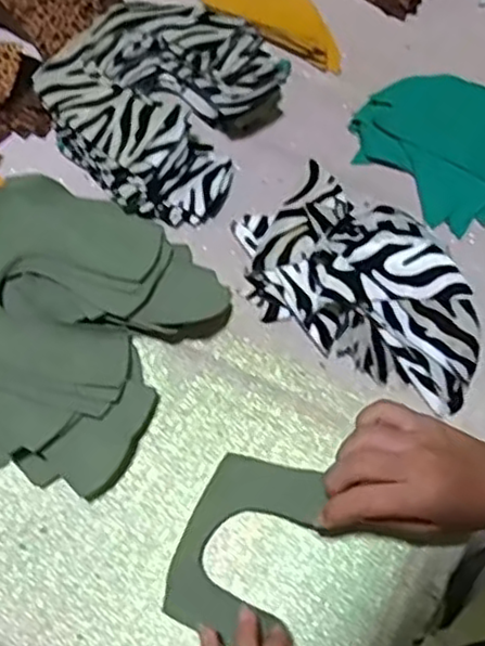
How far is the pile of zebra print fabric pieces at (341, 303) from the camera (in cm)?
53.6
